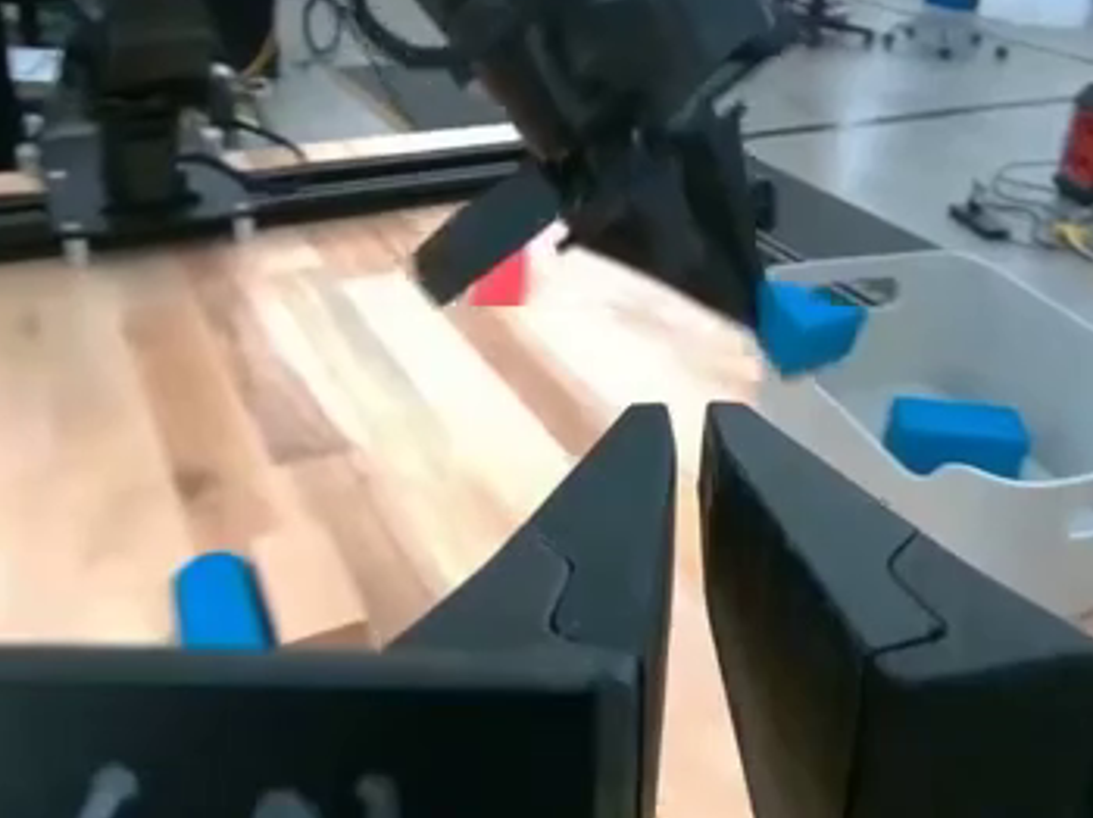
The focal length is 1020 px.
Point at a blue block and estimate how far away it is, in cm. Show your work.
Pixel: (223, 616)
Edge pixels: (176, 602), (260, 602)
Size in pixels = 260 - 176 = 84 px
Actual size ≈ 3.0 cm
Distance = focal length * actual size / size in pixels = 1020 * 3.0 / 84 = 36.4 cm
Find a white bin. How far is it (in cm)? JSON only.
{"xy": [1075, 532], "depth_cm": 38.4}
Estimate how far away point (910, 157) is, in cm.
385.1
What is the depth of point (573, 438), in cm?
51.6
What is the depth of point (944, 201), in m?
3.443
